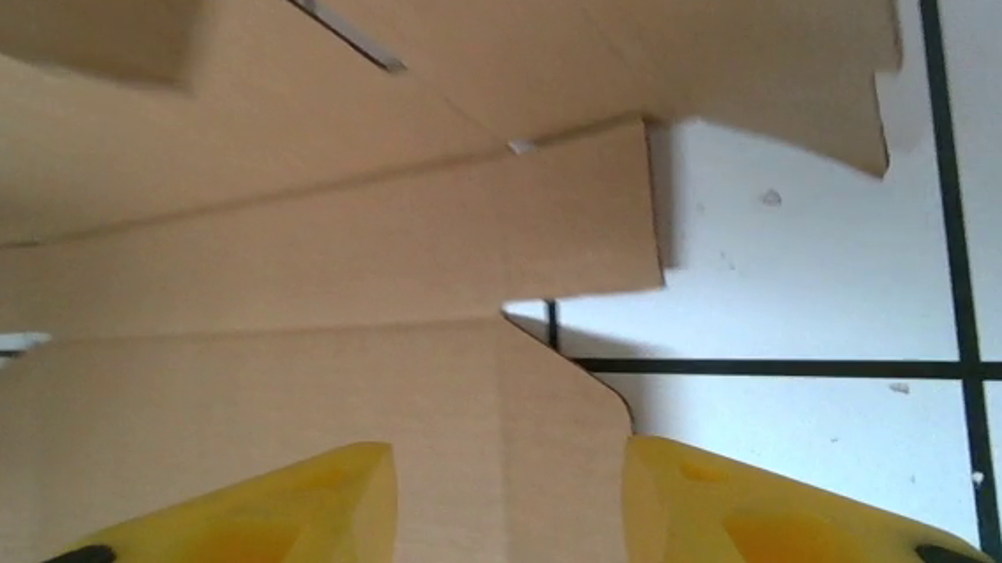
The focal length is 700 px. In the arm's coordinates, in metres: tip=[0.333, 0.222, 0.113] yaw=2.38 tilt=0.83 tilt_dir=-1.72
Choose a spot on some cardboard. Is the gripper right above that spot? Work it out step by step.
Cardboard: pixel (456, 240)
Spot straight below the gripper: (717, 414)
Gap right in the picture ~ -0.077 m
Gap up in the picture ~ 0.052 m
Picture right, in the arm's axes = (cos(yaw), sin(yaw)) = (cos(2.38), sin(2.38)) = (-0.724, 0.690)
Picture up, in the arm's axes = (-sin(yaw), cos(yaw)) = (-0.690, -0.724)
Move = gap right * picture right + gap up * picture up = -0.077 * (-0.724, 0.690) + 0.052 * (-0.690, -0.724) = (0.020, -0.091) m
Target = tip + move = (0.333, 0.222) + (0.020, -0.091) = (0.353, 0.131) m
Distance to move = sqrt(0.020**2 + (-0.091)**2) = 0.093 m
Lined up (within 0.02 m)? 0.093 >= 0.02, so no
